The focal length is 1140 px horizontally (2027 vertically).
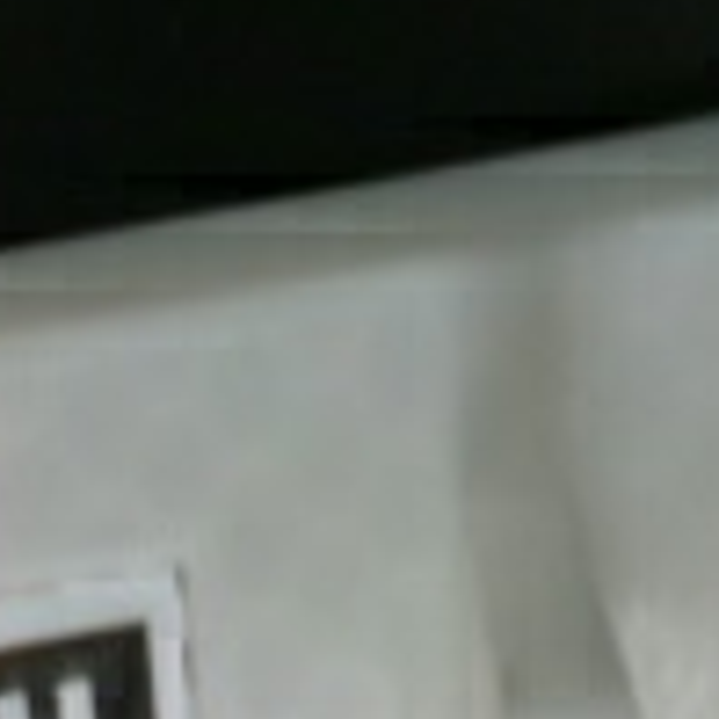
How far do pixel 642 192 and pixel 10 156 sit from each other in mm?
48

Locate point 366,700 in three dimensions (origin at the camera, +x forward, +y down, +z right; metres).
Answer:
(0.087, 0.015, 0.001)

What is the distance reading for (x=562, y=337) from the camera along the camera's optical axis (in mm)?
83

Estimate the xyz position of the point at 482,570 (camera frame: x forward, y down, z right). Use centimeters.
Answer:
(8.0, 0.8, 0.8)

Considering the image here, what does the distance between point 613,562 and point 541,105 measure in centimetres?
2.1

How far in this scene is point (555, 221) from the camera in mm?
83

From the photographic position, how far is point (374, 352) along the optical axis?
0.082 m

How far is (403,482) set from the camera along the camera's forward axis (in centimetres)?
8.4

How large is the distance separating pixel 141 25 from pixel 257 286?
0.018m

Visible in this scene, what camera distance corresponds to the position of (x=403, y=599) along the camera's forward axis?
0.282 feet

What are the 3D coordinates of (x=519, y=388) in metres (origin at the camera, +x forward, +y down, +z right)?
(0.084, 0.001, 0.011)

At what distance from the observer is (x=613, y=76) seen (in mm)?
94

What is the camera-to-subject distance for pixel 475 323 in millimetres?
82

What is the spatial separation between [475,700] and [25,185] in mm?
42

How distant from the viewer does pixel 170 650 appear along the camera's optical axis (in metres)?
0.086

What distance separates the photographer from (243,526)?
84 mm

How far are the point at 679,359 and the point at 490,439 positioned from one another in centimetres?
1.4
